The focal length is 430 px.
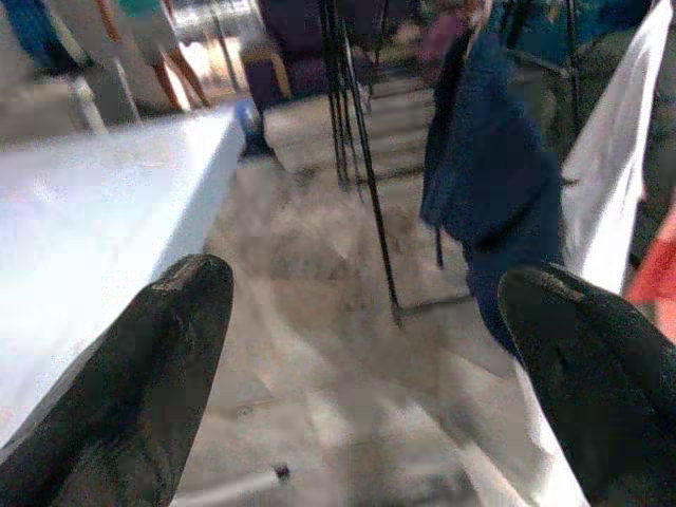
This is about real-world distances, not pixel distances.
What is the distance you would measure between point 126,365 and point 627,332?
74 mm

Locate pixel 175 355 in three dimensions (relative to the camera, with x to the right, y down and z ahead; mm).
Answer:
(-27, 17, 69)

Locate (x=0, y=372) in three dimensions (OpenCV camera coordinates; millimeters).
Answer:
(-199, 70, 250)

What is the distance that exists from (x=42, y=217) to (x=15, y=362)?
0.224 meters

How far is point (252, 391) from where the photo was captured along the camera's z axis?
1076mm

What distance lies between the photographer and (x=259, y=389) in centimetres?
107.9

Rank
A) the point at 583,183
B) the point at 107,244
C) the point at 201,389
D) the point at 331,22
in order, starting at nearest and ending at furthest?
the point at 201,389 < the point at 107,244 < the point at 583,183 < the point at 331,22

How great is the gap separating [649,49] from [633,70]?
0.023 m

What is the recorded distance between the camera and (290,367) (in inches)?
44.13

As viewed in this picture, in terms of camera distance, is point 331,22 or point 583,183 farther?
point 331,22

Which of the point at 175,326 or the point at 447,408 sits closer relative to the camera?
the point at 175,326

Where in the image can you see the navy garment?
[495,200]

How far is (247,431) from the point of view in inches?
38.85

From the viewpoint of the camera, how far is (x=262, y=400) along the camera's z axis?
3.439ft

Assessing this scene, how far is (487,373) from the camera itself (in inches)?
39.83

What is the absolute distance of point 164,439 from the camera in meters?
0.067

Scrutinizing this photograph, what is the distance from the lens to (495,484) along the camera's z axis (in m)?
0.822

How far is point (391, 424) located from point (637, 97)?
758 millimetres
